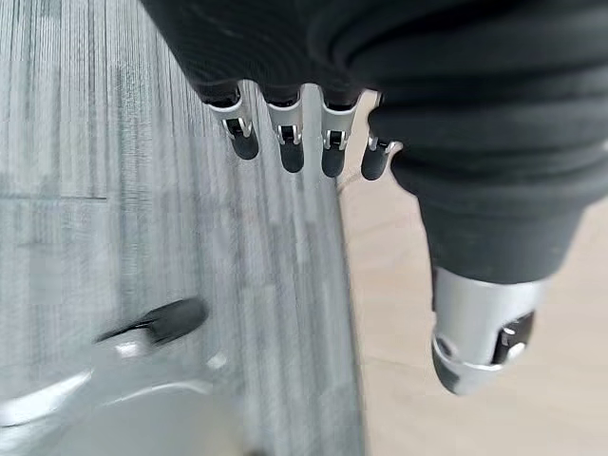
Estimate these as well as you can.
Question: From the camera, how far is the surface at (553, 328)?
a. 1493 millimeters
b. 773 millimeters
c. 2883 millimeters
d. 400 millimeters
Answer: d

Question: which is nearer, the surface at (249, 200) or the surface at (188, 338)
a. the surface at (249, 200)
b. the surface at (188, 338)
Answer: b

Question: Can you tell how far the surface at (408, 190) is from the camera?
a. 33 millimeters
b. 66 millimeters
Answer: b

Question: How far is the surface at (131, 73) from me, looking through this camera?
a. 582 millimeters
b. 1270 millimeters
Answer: a

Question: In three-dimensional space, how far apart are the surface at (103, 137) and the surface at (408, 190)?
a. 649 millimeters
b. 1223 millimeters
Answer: a

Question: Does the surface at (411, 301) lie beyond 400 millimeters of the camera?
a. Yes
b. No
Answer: a

